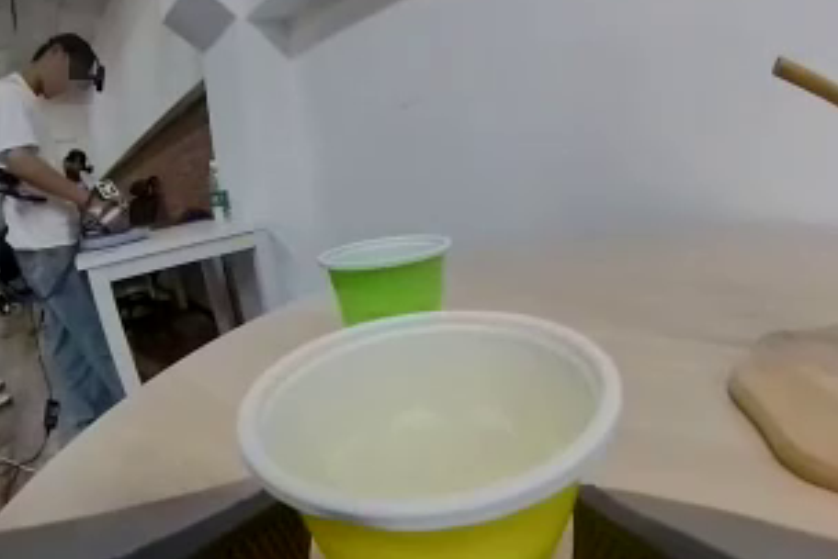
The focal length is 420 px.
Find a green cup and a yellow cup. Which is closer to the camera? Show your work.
Green cup: at (390, 282), depth ~ 20.5 cm
Yellow cup: at (431, 530), depth ~ 5.7 cm
Comparison: 5.7 < 20.5
Closer to the camera: yellow cup
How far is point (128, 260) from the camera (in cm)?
98.7
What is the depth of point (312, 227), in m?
1.505
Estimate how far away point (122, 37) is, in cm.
269.4
